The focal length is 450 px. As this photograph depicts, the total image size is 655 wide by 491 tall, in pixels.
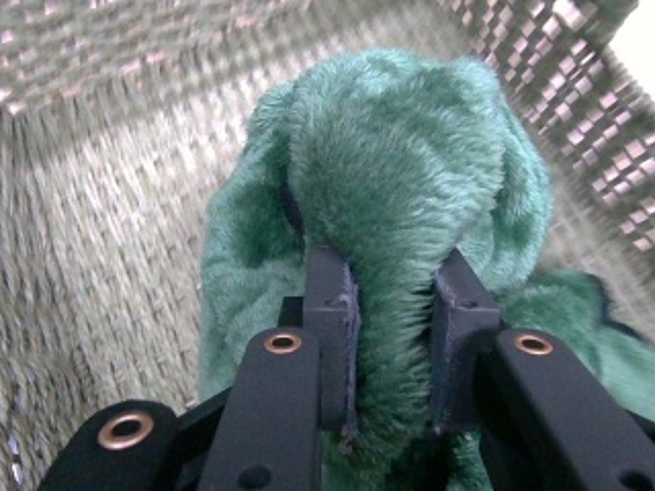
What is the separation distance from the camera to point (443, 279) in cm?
8.6

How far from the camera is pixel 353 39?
259mm

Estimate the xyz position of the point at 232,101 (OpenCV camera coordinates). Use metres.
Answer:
(-0.054, -0.082, 0.254)

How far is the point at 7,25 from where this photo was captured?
8.55 inches

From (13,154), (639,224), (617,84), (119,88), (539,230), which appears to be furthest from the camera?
(119,88)

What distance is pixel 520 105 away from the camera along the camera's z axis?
0.766 feet

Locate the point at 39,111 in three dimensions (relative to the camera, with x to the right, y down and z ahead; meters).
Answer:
(-0.166, -0.078, 0.261)

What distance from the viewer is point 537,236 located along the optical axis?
0.373ft

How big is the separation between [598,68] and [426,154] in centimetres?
13.2

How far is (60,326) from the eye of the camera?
0.212 meters

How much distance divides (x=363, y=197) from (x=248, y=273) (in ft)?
0.156

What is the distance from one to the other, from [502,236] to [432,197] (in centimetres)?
3.7

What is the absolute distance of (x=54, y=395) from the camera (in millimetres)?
185

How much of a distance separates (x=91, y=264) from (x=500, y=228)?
0.664 ft

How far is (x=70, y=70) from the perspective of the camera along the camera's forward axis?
249mm

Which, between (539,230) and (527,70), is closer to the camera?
(539,230)

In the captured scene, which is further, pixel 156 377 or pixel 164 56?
pixel 164 56
